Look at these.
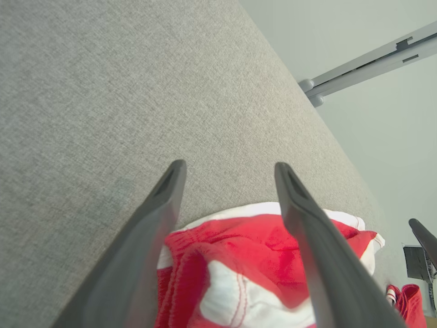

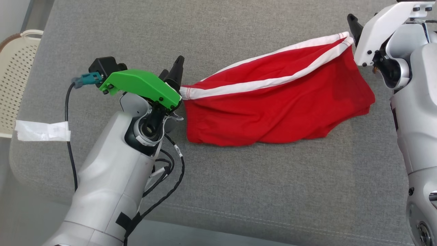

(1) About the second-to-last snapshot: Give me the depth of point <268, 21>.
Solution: 58.6 centimeters
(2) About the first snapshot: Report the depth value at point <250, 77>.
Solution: 23.5 centimeters
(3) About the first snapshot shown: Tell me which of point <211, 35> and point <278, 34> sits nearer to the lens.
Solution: Point <211, 35>
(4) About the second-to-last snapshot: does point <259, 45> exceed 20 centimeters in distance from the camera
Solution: Yes
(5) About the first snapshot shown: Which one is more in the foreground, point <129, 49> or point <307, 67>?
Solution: Point <129, 49>
